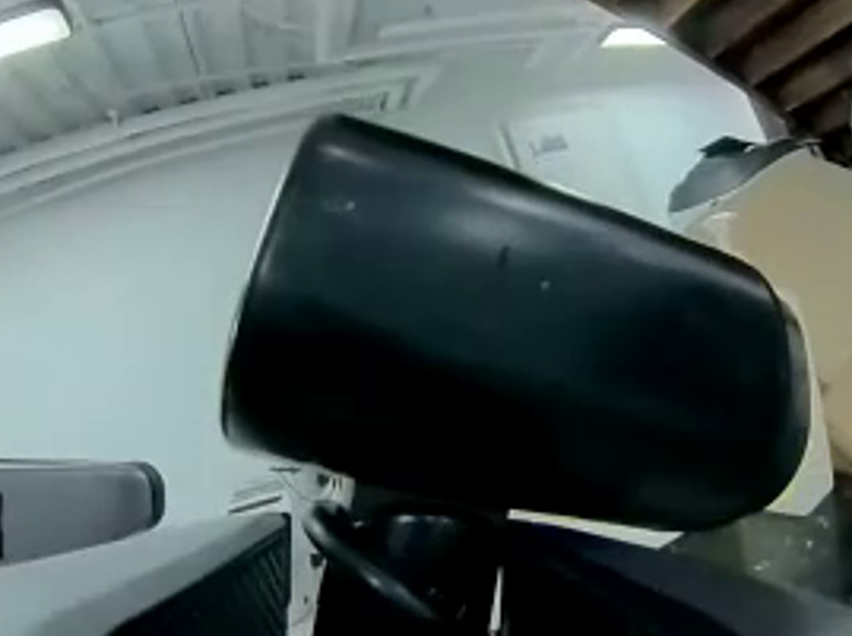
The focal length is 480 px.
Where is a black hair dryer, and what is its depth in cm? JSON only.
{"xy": [502, 327], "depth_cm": 7.1}
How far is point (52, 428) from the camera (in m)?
2.363
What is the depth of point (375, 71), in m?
2.637
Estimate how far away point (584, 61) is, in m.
3.405
